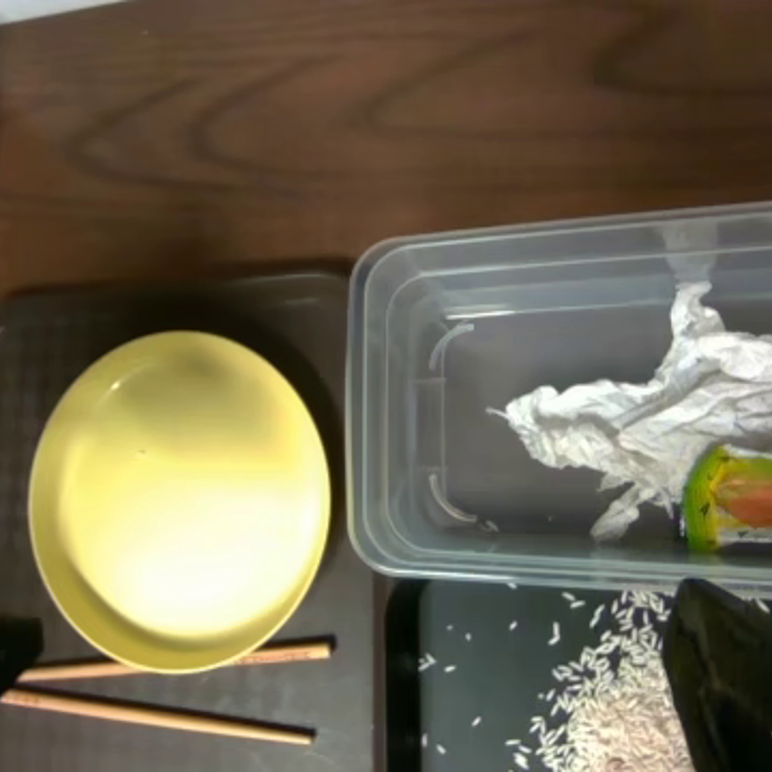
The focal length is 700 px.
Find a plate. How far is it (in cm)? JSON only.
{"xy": [179, 483], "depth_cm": 40.4}
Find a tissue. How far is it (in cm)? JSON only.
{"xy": [760, 393], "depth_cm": 29.6}
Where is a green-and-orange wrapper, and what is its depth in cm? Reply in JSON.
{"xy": [764, 496], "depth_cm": 28.7}
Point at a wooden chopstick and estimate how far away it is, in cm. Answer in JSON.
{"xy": [84, 706], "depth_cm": 40.1}
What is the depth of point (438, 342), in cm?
36.3
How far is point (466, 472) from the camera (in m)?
0.354
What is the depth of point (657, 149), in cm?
35.2
